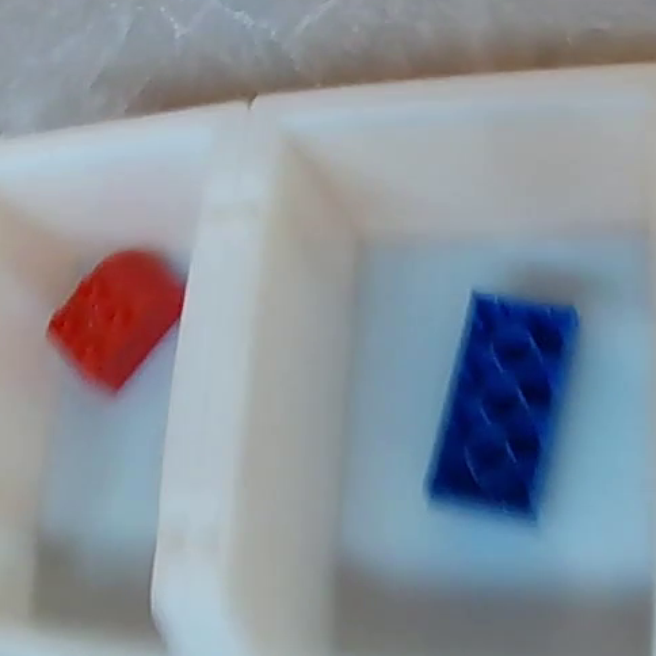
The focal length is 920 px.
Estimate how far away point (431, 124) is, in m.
0.251
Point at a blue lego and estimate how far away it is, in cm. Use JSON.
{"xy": [511, 367], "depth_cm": 26.7}
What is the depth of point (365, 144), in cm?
25.9
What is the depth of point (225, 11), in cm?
39.0
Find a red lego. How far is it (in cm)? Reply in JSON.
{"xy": [126, 305], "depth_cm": 31.1}
